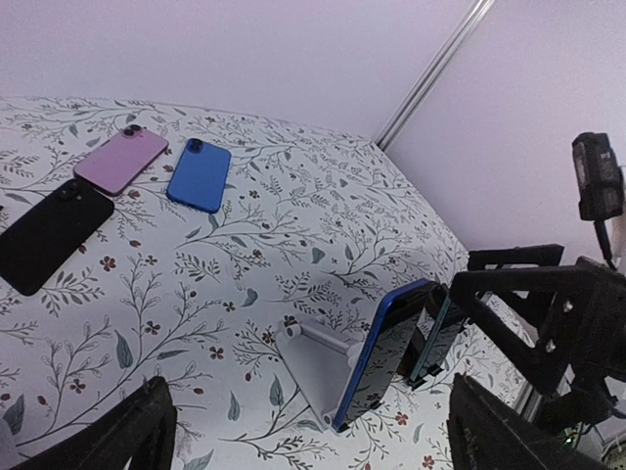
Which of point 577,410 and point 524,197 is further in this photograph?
point 524,197

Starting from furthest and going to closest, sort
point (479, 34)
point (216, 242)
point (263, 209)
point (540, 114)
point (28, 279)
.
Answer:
point (479, 34)
point (540, 114)
point (263, 209)
point (216, 242)
point (28, 279)

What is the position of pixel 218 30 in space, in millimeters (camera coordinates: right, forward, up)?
(-150, 468, 326)

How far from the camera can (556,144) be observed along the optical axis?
583 millimetres

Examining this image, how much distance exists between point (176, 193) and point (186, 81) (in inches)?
9.88

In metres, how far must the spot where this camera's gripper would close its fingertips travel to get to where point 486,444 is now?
0.05

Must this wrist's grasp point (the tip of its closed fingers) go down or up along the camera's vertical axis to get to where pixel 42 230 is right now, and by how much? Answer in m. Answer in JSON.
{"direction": "up", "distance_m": 0.051}

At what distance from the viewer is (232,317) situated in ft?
1.04

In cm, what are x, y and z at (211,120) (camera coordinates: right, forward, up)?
(-17.4, 55.3, 19.3)

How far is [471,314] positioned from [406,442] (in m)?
0.24

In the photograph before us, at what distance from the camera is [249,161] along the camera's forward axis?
0.52 metres

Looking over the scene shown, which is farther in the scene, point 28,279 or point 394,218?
point 394,218

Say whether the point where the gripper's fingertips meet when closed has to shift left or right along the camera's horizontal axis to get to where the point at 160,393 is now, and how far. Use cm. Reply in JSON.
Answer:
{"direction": "left", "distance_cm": 4.5}

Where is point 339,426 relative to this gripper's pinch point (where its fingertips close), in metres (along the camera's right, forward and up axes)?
(0.026, 0.164, -0.120)

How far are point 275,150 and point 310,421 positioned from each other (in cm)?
45.4

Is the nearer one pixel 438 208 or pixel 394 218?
pixel 394 218

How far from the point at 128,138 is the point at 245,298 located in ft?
0.91

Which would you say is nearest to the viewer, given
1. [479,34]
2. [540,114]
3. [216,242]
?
[216,242]

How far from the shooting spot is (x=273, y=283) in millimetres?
375

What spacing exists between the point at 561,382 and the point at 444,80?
0.80 meters

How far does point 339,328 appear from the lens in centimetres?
37.5

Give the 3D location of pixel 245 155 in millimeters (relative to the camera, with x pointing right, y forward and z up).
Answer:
(-106, 531, 122)

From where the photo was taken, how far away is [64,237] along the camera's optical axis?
0.27 metres

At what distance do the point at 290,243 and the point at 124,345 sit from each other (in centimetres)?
24.9

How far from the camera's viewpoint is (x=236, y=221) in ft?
1.36

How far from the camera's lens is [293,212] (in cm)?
48.5

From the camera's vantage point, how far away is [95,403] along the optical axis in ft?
0.64
